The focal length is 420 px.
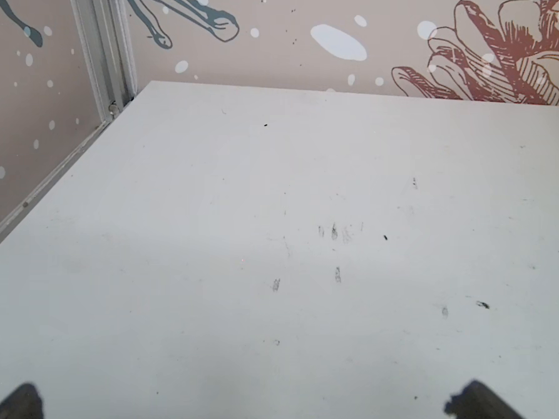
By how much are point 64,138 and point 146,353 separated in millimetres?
312

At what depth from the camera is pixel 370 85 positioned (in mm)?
477

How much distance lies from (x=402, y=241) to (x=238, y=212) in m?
0.117

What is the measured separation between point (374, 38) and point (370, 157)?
0.150 m

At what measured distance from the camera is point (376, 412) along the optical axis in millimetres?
214

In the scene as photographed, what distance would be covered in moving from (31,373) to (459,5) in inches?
18.04

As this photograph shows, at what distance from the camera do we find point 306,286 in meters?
0.269

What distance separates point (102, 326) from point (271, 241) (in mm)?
118

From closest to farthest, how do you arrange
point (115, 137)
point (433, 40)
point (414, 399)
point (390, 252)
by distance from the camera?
point (414, 399)
point (390, 252)
point (115, 137)
point (433, 40)

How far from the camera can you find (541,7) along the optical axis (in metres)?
0.412

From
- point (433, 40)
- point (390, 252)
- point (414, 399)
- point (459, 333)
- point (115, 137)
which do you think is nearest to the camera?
point (414, 399)

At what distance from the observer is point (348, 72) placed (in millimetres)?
472

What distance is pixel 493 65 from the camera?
1.467 ft

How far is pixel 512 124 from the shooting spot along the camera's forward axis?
1.365 ft

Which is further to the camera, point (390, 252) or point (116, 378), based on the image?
point (390, 252)

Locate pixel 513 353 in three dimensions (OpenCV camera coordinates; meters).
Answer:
(0.121, 0.069, 0.240)

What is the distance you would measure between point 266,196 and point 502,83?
0.300m

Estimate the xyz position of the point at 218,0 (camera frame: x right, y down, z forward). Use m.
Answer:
(-0.068, -0.218, 0.444)

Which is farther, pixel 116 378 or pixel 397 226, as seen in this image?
pixel 397 226

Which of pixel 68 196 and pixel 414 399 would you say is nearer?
pixel 414 399

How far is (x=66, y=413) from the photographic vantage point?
210 mm

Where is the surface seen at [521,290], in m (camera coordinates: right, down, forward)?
(0.143, 0.043, 0.271)

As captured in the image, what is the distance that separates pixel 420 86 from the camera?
470 millimetres
